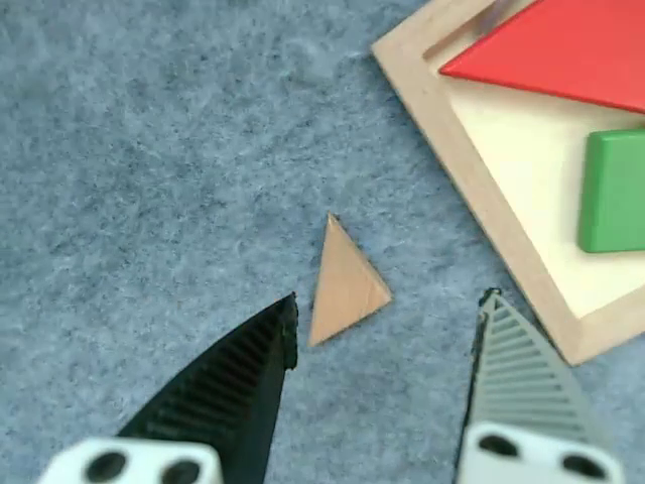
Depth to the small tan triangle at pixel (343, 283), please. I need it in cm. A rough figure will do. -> 15 centimeters
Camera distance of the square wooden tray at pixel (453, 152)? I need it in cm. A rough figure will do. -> 13 centimeters
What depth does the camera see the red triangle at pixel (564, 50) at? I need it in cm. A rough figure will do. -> 12 centimeters
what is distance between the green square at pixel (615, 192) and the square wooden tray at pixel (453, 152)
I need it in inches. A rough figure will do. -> 2 inches
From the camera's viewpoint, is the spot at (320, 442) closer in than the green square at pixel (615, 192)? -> no
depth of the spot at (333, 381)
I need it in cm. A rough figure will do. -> 17 centimeters
